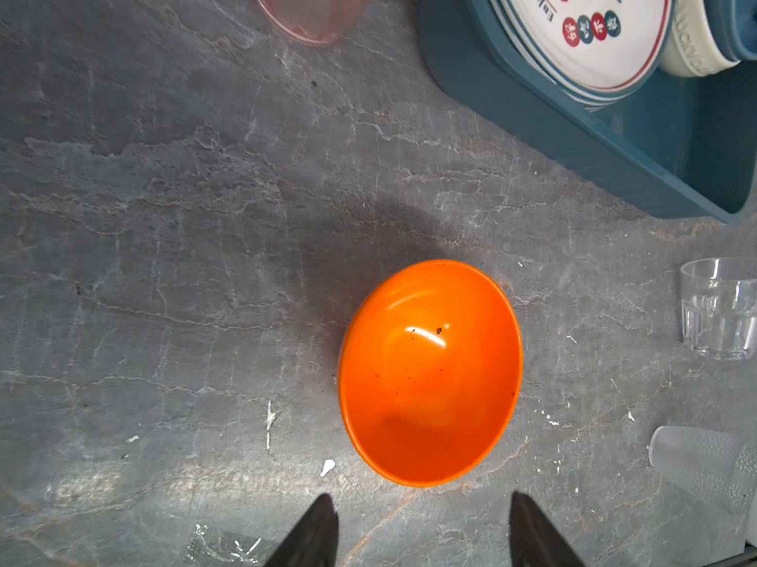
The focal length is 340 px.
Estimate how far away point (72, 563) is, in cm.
15.6
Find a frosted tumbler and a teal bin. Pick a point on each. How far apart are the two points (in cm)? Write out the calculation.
Frosted tumbler: pixel (710, 462), depth ~ 34.2 cm
Teal bin: pixel (666, 148), depth ~ 37.0 cm
Difference in the image plane ~ 30.6 cm
Depth difference = 37.0 - 34.2 = 2.8 cm
Straight-line distance = sqrt(difference in the image plane**2 + depth difference**2) = sqrt(30.6**2 + 2.8**2) = 30.7 cm
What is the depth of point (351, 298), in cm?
21.3
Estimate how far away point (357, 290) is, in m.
0.21
